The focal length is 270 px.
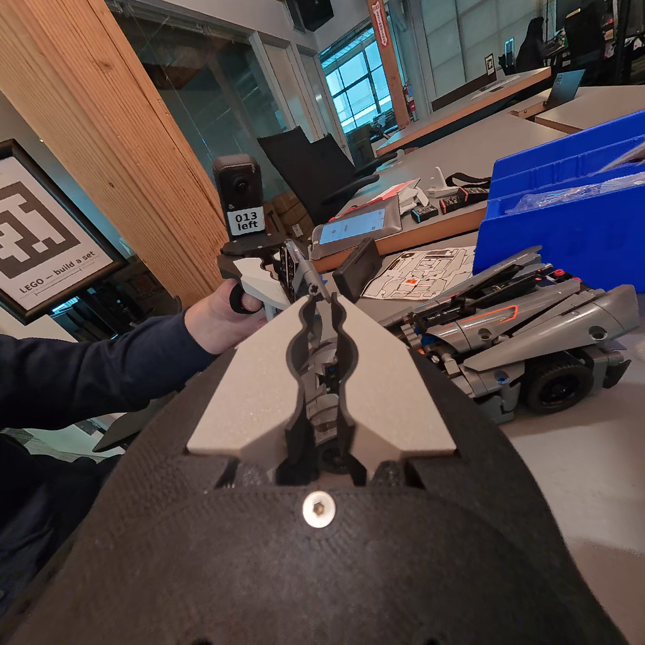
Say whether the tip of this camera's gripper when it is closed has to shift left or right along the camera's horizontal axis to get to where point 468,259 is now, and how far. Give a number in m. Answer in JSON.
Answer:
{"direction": "right", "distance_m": 0.213}

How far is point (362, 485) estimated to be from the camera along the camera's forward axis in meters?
0.207

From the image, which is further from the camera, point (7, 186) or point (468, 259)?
point (7, 186)

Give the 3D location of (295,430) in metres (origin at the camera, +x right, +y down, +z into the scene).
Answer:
(-0.007, 0.028, 0.072)

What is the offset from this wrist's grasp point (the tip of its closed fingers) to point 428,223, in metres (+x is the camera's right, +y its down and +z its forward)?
(0.189, -0.162, 0.332)

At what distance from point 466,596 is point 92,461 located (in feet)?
1.952

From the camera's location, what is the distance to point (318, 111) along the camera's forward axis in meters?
4.523

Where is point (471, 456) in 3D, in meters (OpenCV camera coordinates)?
(0.034, 0.031, 0.062)

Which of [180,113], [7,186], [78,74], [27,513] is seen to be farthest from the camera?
[180,113]

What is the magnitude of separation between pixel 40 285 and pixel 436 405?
2.836ft

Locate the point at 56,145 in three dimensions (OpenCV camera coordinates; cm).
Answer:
(-50.1, -33.4, 51.0)

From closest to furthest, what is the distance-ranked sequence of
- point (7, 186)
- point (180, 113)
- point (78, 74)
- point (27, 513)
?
point (27, 513) < point (78, 74) < point (7, 186) < point (180, 113)

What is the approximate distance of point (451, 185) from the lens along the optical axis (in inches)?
23.14

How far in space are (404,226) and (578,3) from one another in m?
6.379

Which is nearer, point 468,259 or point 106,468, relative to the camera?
point 468,259

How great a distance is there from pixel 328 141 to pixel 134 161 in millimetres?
1906

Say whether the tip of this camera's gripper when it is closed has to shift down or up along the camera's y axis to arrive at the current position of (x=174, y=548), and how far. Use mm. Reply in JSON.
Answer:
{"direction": "down", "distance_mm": 52}

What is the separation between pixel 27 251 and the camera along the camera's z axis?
0.596 meters

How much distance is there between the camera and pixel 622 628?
4.60 inches

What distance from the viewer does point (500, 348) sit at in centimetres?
18.5

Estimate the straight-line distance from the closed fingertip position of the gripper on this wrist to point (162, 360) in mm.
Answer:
304

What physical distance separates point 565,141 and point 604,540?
0.417 m

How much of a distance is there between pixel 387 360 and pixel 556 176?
439 mm

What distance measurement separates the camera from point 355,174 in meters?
1.499

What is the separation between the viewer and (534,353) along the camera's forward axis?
17.4 cm

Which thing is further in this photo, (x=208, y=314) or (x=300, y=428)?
(x=208, y=314)

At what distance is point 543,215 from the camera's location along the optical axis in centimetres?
22.4
